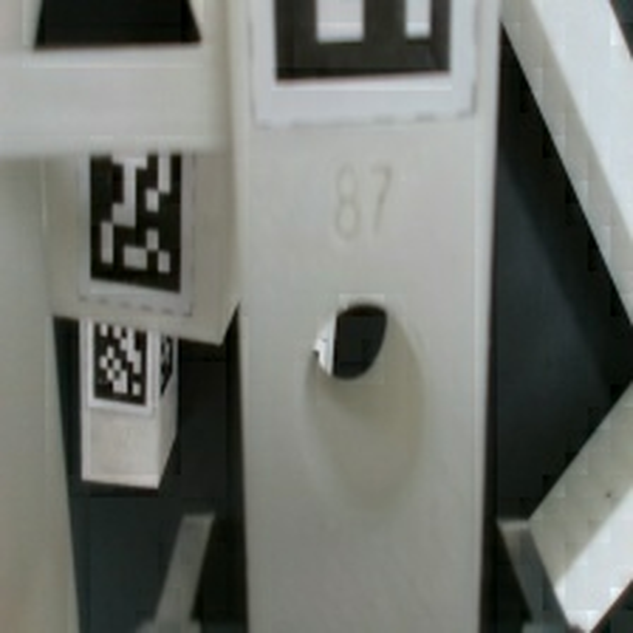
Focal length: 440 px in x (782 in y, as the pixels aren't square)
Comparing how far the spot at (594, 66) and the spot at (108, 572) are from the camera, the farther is the spot at (108, 572).
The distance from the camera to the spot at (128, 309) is 4 inches.
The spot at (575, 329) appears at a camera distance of 8 inches.
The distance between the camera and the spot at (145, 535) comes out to 9 inches.
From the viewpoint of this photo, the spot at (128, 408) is 7 inches away.
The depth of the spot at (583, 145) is 7 inches.
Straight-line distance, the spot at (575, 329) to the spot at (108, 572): 9 inches.
